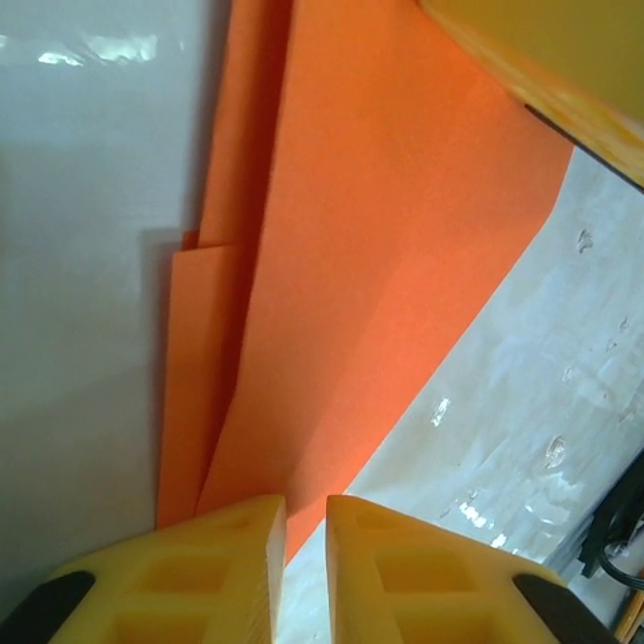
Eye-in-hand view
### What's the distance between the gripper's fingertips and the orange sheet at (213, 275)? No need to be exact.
2 inches

